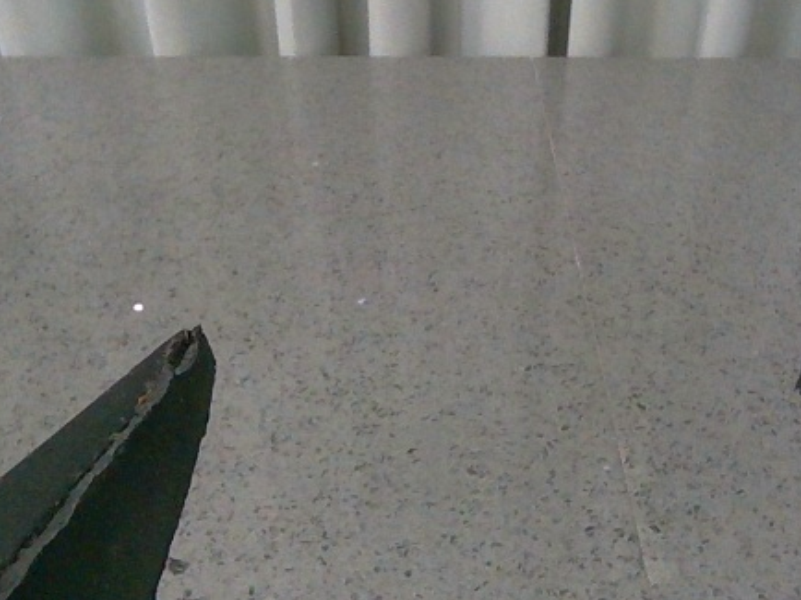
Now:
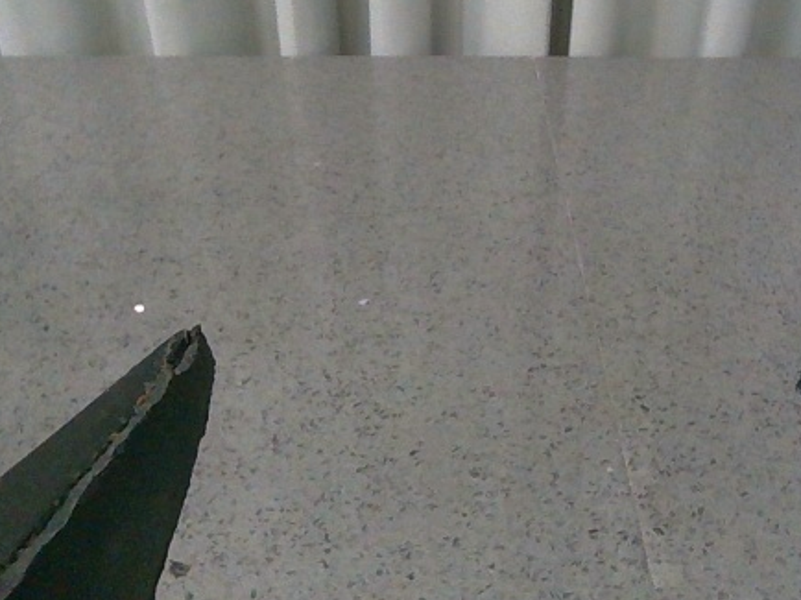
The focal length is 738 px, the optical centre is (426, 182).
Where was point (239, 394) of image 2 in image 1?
[237, 392]
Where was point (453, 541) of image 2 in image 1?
[450, 539]
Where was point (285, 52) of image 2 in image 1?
[283, 52]
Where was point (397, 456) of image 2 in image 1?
[395, 454]
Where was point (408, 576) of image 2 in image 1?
[405, 574]
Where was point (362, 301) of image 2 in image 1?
[360, 301]
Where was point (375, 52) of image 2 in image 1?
[374, 52]
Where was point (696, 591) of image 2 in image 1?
[692, 588]
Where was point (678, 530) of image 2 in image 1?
[674, 528]
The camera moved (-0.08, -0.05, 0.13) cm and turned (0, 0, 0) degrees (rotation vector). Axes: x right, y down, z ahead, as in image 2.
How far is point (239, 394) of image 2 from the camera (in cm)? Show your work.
Same point in image 1: (237, 392)
Lens distortion: small
With the camera's turn undone = (237, 392) rotated by (0, 0, 0) degrees = (237, 392)
Parallax in x = 237 − 239 = -2 px, too small to triangulate
Depth ≈ 31.0 cm
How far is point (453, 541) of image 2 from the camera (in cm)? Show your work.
Same point in image 1: (450, 539)
Lens distortion: small
With the camera's turn undone = (450, 539) rotated by (0, 0, 0) degrees = (450, 539)
Parallax in x = 450 − 453 = -3 px, too small to triangulate
Depth ≈ 25.1 cm
